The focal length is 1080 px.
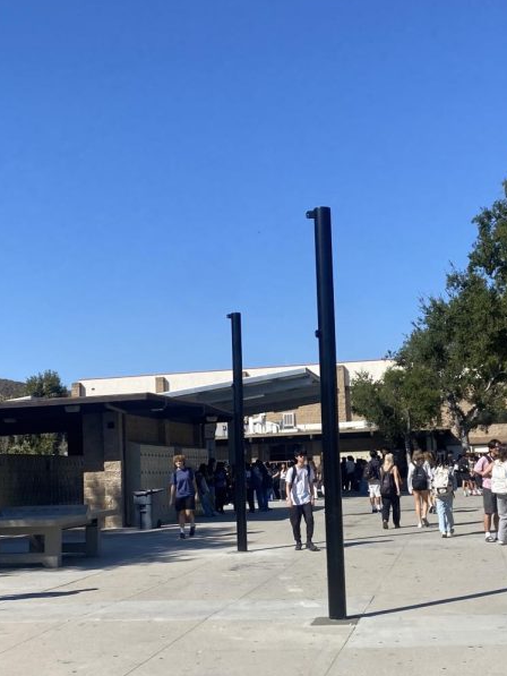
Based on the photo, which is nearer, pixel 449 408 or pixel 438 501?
pixel 438 501

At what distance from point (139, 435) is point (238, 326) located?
1186cm

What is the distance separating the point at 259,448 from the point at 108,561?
146 feet

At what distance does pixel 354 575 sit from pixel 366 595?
1867 millimetres

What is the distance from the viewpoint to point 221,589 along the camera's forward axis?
12.7 meters

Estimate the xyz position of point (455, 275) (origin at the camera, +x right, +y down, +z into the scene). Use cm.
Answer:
(864, -265, 4579)

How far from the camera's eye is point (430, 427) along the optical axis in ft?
203

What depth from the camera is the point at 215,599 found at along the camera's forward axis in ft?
38.7

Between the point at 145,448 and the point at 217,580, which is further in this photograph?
the point at 145,448

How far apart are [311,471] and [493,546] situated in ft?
10.9

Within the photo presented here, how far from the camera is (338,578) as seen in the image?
9898 millimetres

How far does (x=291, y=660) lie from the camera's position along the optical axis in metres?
8.23

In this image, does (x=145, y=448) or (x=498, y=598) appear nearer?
(x=498, y=598)

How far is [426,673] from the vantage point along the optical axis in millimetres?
7539

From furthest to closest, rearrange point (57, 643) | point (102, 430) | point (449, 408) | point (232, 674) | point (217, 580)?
point (449, 408)
point (102, 430)
point (217, 580)
point (57, 643)
point (232, 674)

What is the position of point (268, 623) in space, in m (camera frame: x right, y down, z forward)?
(0.14, 2.67, 10.04)

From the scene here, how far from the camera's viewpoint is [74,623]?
10.5 m

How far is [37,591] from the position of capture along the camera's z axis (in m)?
13.3

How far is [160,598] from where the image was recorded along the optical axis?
12.1m

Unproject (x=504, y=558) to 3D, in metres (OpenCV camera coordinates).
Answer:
(3.45, 3.04, 14.63)

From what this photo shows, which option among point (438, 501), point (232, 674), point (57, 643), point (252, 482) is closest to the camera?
point (232, 674)

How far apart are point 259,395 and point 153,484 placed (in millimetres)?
5365

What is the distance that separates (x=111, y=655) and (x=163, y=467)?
2114 centimetres
